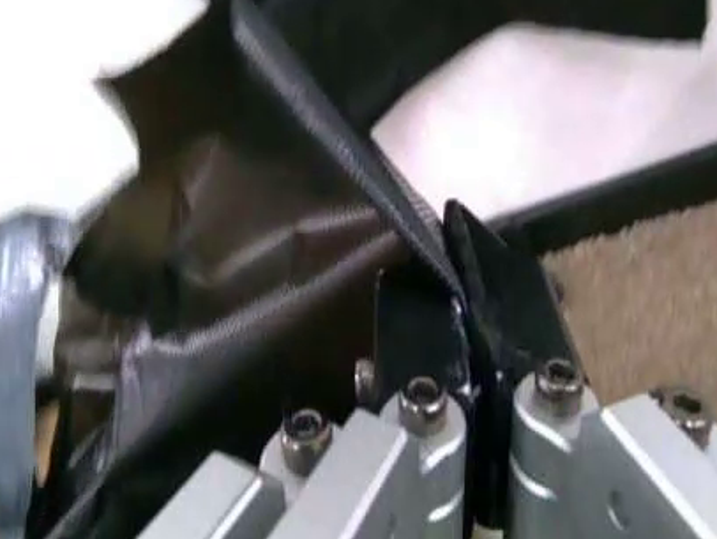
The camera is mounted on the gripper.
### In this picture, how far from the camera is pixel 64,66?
That's 19.0 inches.

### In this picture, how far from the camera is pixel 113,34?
That's 18.1 inches.

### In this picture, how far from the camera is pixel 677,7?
That's 12.8 inches.

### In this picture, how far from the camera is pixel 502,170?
That's 20.2 inches.

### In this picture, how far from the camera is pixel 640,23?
That's 13.5 inches.

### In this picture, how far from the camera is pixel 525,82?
That's 17.7 inches.

